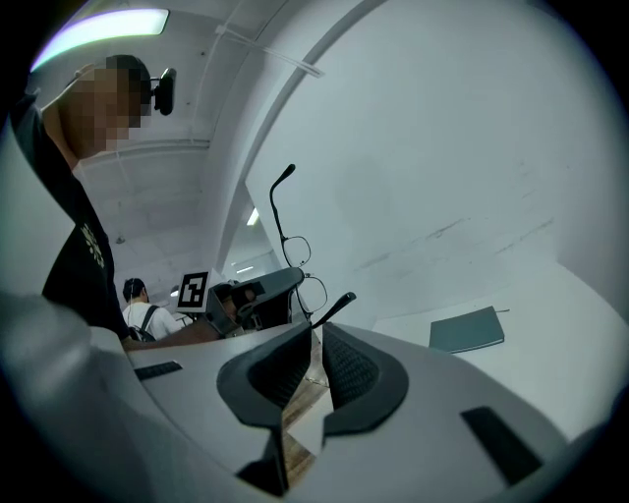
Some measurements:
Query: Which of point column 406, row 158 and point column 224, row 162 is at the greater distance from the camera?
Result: point column 224, row 162
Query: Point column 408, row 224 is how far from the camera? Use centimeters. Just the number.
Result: 50.9
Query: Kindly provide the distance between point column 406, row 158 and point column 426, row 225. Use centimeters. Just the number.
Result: 25.6
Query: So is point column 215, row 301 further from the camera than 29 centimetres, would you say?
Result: no
